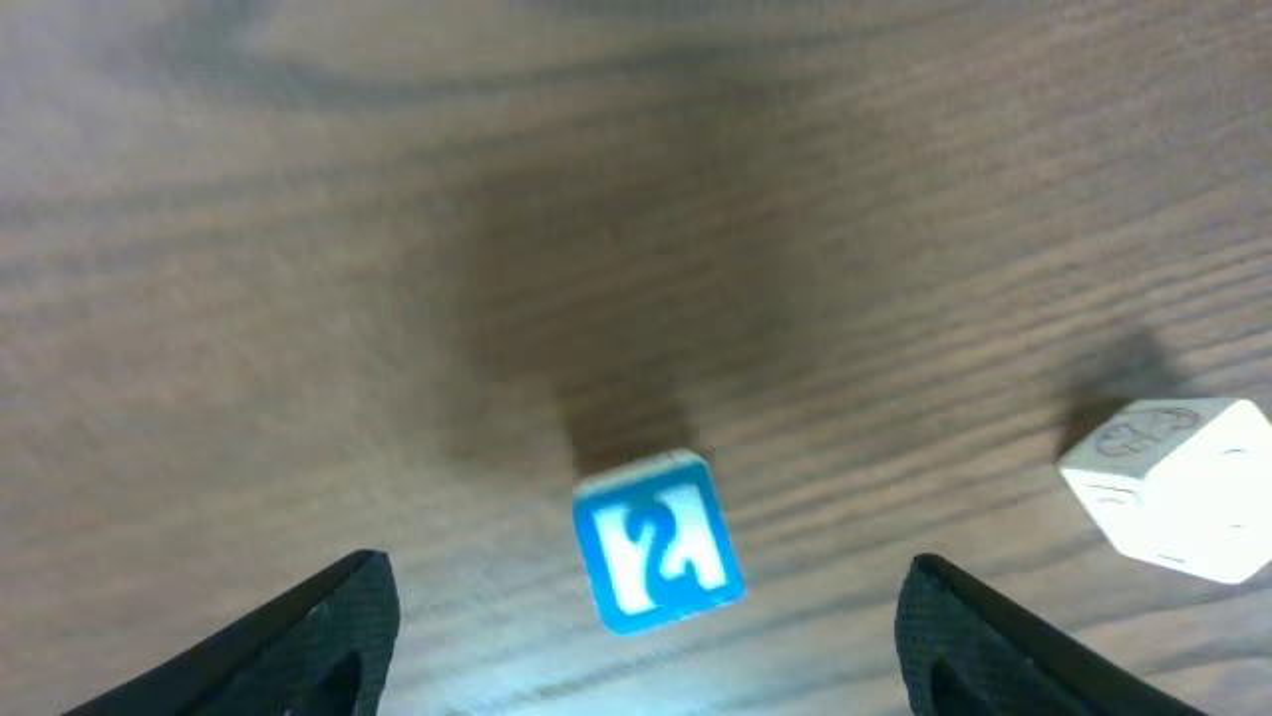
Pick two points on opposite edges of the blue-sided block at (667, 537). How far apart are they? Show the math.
Physical span ≈ 2.9 cm
Endpoints: (586, 564), (722, 520)
Span in pixels = √((722 − 586)² + (564 − 520)²) = 143 px
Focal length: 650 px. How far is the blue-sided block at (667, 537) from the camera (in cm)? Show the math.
Depth = focal length × physical span ÷ span in pixels = 650 × 2.9 ÷ 143 = 13.2 cm
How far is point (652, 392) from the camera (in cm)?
16.6
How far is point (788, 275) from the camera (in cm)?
17.0
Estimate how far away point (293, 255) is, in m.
0.165
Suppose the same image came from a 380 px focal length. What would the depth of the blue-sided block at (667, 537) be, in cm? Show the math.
Depth = focal length × physical span ÷ span in pixels = 380 × 2.9 ÷ 143 = 7.7 cm
